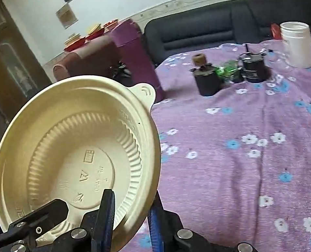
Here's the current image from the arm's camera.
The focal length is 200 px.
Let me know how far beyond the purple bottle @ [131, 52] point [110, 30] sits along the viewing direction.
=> 120.9 cm
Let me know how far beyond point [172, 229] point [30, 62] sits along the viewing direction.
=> 273.5 cm
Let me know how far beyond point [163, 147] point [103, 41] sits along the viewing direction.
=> 115.4 cm
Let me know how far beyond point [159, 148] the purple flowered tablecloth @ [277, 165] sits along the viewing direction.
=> 12.7 cm
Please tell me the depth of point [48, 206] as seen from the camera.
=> 12.2 cm
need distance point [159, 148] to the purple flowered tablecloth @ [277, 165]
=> 21.8 cm
